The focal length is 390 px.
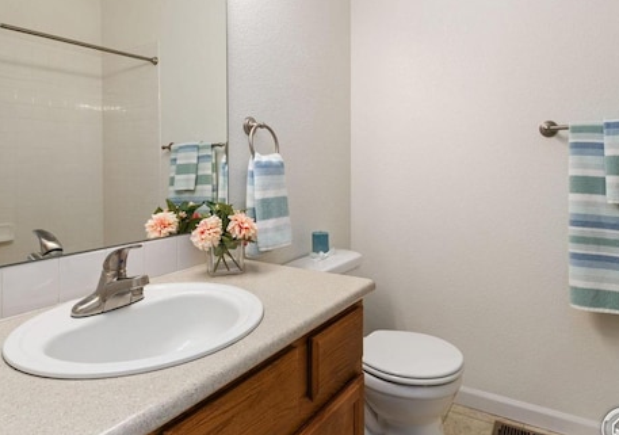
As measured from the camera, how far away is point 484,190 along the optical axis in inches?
62.8

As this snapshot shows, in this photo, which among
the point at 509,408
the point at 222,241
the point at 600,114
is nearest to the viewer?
the point at 222,241

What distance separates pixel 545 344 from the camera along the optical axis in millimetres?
1544

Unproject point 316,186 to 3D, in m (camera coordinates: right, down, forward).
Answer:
(0.03, -0.14, 1.71)

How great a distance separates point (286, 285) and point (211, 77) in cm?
71

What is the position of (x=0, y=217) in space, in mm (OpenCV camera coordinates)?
(-648, -4, 862)

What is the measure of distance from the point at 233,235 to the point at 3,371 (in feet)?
1.83

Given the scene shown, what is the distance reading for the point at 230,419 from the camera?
0.67 meters

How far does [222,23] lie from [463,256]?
1.33 m

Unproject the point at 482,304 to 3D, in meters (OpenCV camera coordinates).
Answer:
(0.76, 0.37, 1.66)

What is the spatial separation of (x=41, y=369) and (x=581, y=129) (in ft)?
5.38

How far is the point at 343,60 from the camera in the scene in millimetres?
1827

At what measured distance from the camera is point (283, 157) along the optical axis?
1.52 meters

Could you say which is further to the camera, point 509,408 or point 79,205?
point 509,408

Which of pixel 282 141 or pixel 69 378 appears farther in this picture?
pixel 282 141

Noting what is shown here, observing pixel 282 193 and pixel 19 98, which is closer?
pixel 19 98

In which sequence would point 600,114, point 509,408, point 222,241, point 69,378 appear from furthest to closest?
point 509,408 > point 600,114 > point 222,241 > point 69,378

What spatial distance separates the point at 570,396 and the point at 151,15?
1.99 m

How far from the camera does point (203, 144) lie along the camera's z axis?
1.24 meters

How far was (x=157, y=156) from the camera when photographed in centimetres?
114

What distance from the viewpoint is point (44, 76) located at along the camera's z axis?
0.88 metres

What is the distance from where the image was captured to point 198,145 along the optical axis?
4.04 feet

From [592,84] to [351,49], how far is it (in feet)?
3.47
